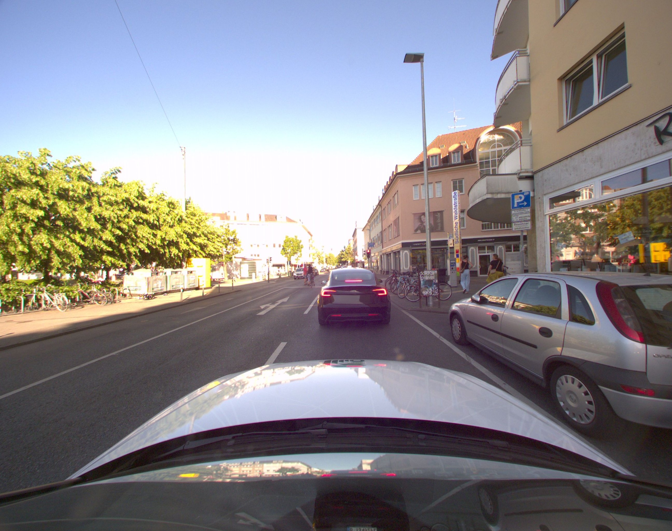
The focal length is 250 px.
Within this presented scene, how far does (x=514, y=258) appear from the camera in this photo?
23752mm

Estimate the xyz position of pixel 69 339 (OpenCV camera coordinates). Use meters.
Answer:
(-6.78, 1.86, 6.27)

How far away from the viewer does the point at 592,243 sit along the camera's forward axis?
23.7ft

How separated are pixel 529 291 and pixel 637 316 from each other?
88 centimetres

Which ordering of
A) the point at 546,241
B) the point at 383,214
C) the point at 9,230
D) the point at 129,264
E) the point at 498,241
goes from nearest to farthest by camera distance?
the point at 546,241, the point at 9,230, the point at 129,264, the point at 498,241, the point at 383,214

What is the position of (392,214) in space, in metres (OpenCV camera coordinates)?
(6.56, -6.26, 31.93)

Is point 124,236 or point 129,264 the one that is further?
point 129,264

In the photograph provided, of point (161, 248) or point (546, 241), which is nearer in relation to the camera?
point (546, 241)

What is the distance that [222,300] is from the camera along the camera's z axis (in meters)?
13.5

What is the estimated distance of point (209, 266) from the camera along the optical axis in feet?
66.4

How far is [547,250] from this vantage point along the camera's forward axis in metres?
8.16

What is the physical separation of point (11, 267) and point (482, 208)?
19078 mm

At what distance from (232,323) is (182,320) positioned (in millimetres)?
2180

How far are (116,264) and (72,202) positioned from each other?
3479 mm

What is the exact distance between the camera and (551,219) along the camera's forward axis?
322 inches

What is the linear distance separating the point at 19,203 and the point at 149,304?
5858 mm

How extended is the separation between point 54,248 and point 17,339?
252 inches

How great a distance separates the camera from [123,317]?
8.99m

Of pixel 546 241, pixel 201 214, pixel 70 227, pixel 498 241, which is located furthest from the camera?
pixel 498 241

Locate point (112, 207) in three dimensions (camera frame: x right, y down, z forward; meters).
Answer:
(-11.84, -2.92, 13.03)

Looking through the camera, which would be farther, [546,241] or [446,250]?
[446,250]

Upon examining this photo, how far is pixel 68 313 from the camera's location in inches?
388

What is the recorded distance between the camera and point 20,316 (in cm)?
928
